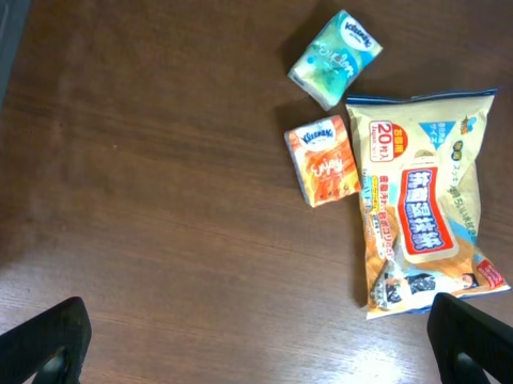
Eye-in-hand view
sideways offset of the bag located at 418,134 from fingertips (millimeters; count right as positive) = +144
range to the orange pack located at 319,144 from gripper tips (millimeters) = 235
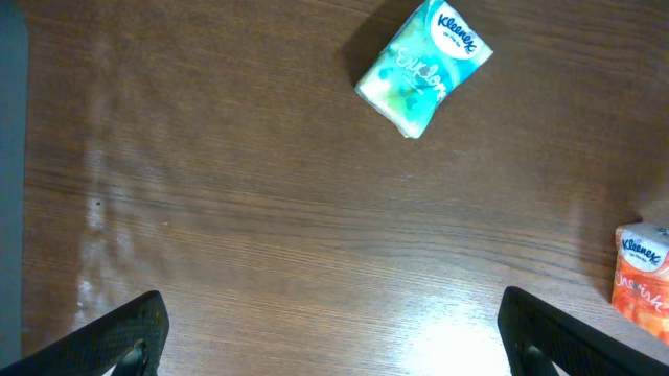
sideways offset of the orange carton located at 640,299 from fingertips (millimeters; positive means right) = +231
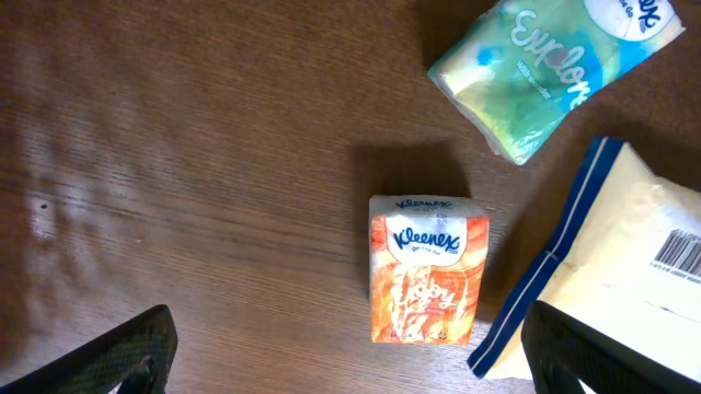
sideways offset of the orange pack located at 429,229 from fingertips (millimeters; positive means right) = +34
